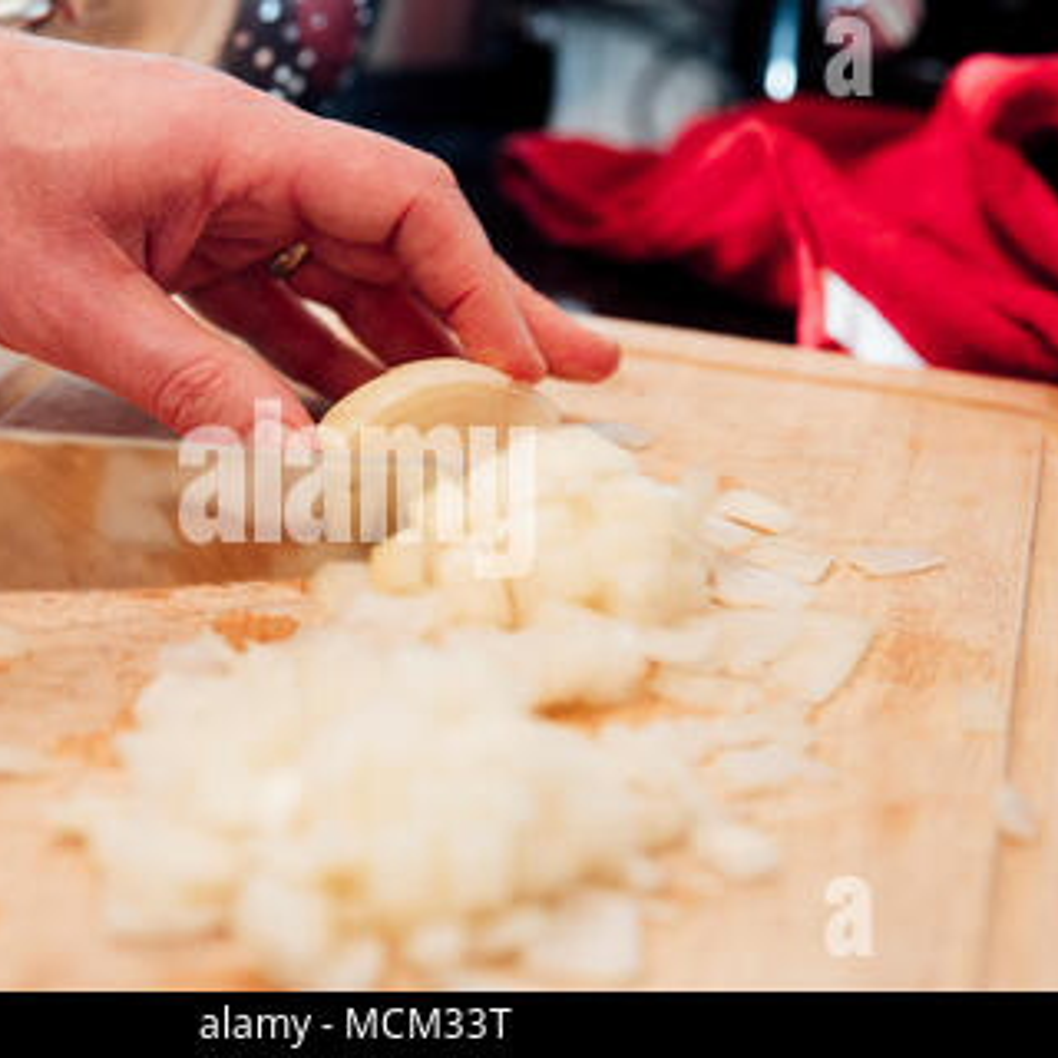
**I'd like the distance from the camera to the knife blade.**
0.394 metres

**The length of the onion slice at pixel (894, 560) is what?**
0.020 metres

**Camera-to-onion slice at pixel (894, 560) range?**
0.443 metres

